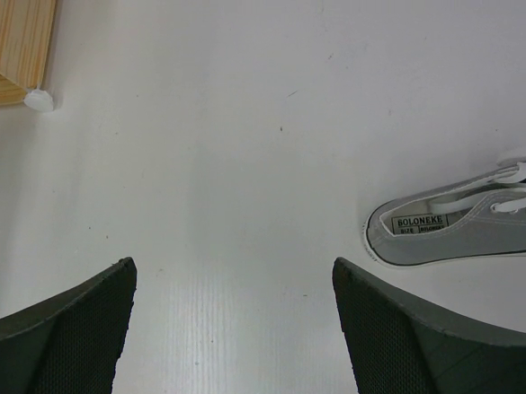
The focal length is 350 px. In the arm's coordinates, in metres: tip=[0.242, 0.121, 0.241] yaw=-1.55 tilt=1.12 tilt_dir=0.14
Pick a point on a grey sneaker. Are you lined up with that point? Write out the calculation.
Grey sneaker: at (473, 217)
Spot straight below the gripper: (286, 288)
Error right in the image ≈ 0.159 m
Error up in the image ≈ 0.051 m
Image right, in the arm's axes = (cos(yaw), sin(yaw)) = (cos(-1.55), sin(-1.55)) = (0.021, -1.000)
Image up, in the arm's axes = (-sin(yaw), cos(yaw)) = (1.000, 0.021)
Move = error right · image right + error up · image up = 0.159 · (0.021, -1.000) + 0.051 · (1.000, 0.021) = (0.054, -0.158) m
New position = tip + move = (0.242, 0.121) + (0.054, -0.158) = (0.296, -0.037) m
Length of the move = √(0.054² + (-0.158)²) = 0.167 m
Lined up (within 0.02 m)? 0.167 ≥ 0.02, so no
